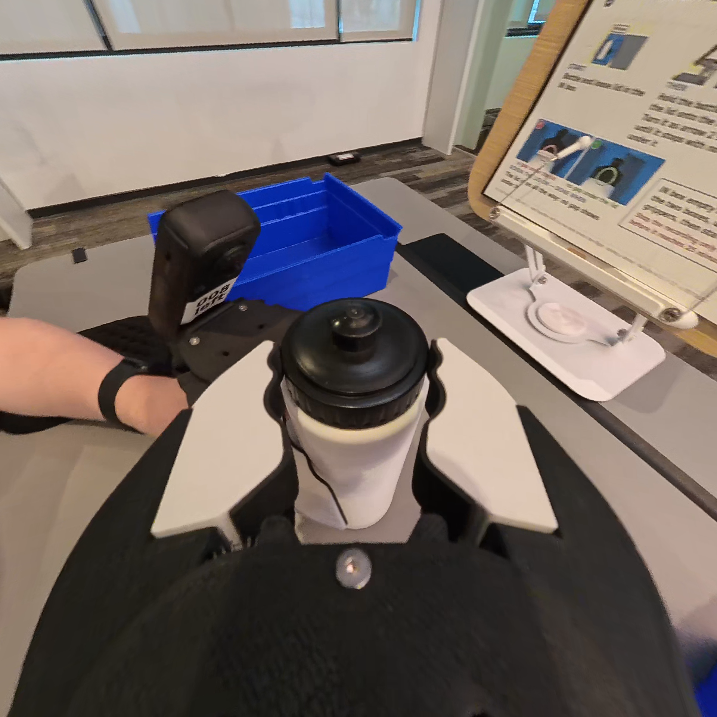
The spot at pixel <508, 235> — depth?

approx. 1.992 meters

Camera-wise, the spot at pixel <222, 335> or the spot at pixel <25, 621>, which is closer?

the spot at pixel <222, 335>

Camera-to-spot at pixel <255, 522> range?

approx. 0.068 meters

